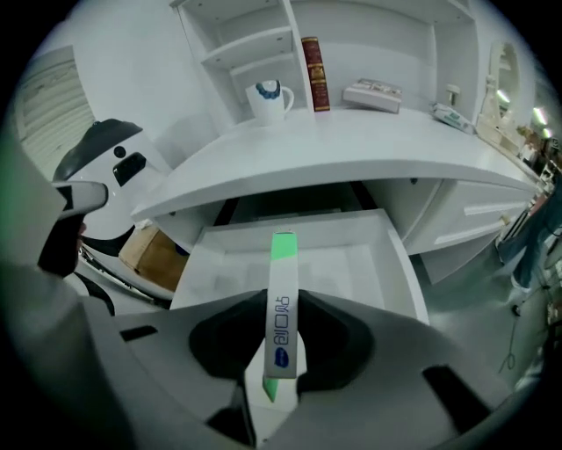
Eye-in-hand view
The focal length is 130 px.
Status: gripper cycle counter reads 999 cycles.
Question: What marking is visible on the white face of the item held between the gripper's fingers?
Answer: It bears blue Chinese characters with a small blue logo near one end.

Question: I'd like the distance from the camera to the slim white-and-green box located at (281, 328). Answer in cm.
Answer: Approximately 8.3 centimeters.

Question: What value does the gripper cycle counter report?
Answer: The gripper cycle counter reports 999 cycles.

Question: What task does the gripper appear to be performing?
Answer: The gripper appears to be placing a slim box into, or removing it from, an open drawer.

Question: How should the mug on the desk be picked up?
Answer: Grasp its handle and keep it upright.

